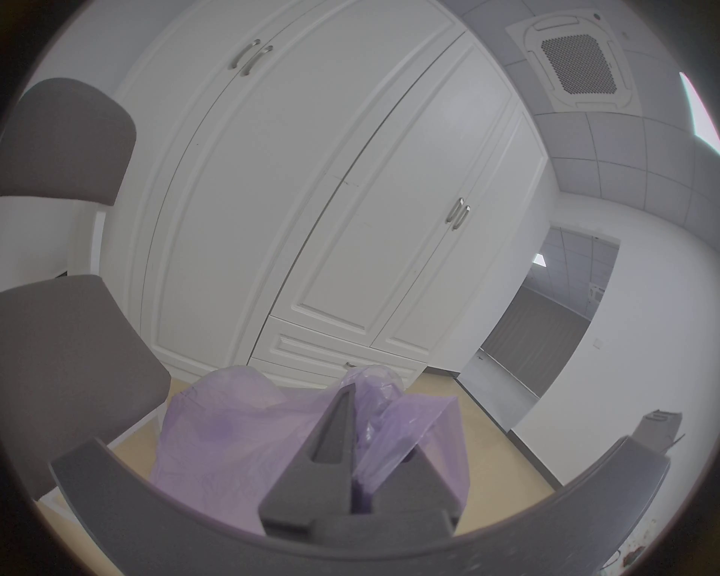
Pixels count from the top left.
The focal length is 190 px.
Judging by eye, the spot at pixel 378,300 is 67.3cm from the camera.
Judging by eye, the spot at pixel 244,191 is 40.7cm from the camera.
Judging by eye, the spot at pixel 417,344 is 84.5cm from the camera.
Judging by eye, the spot at pixel 245,155 is 37.2cm from the camera.
Judging by eye, the spot at pixel 365,327 is 70.2cm from the camera.
